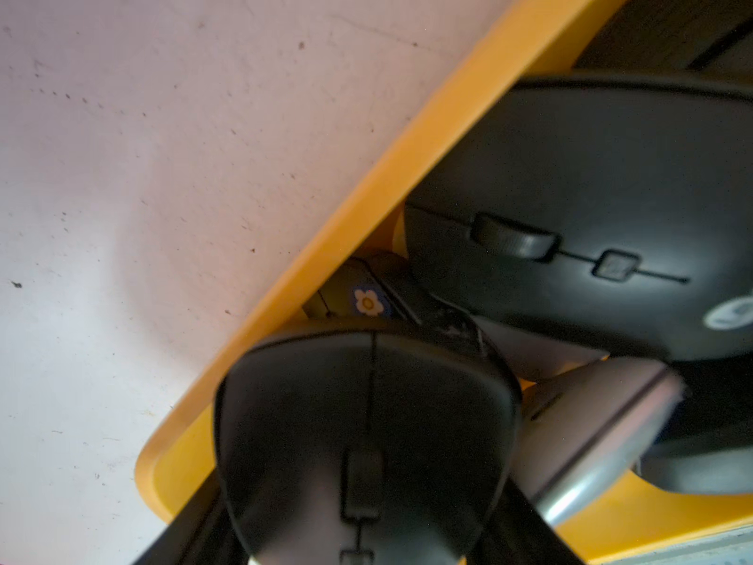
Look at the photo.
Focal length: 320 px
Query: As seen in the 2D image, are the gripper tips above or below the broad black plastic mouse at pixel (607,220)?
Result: Below.
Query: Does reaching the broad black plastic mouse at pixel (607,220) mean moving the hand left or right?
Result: Right.
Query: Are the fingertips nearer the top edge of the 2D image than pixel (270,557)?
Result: Yes.
